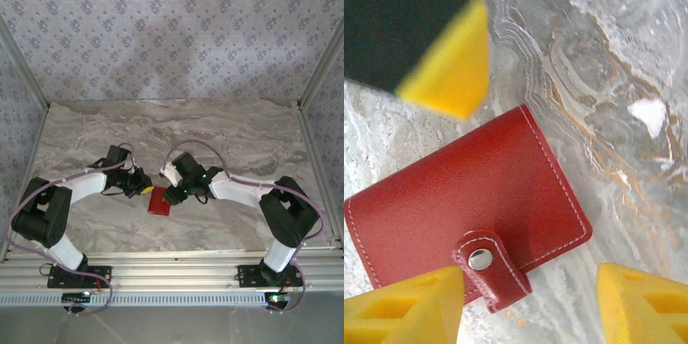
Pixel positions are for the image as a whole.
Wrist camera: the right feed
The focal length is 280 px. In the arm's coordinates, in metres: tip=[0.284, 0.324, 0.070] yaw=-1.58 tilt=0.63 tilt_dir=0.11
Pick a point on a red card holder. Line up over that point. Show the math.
Red card holder: pixel (461, 216)
Where the gripper would land: (536, 263)
Gap right in the image: about -0.034 m
Gap up in the image: about 0.023 m
Image right, in the arm's axes = (cos(yaw), sin(yaw)) = (cos(-1.58), sin(-1.58)) = (-0.009, -1.000)
Image up, in the arm's axes = (-sin(yaw), cos(yaw)) = (1.000, -0.009)
Move = gap right * image right + gap up * image up = -0.034 * (-0.009, -1.000) + 0.023 * (1.000, -0.009) = (0.023, 0.034) m
Goal = tip + move = (0.284, 0.324) + (0.023, 0.034) = (0.307, 0.358) m
Distance to move = sqrt(0.023^2 + 0.034^2) = 0.041 m
Already lined up (within 0.02 m)? 0.041 >= 0.02, so no
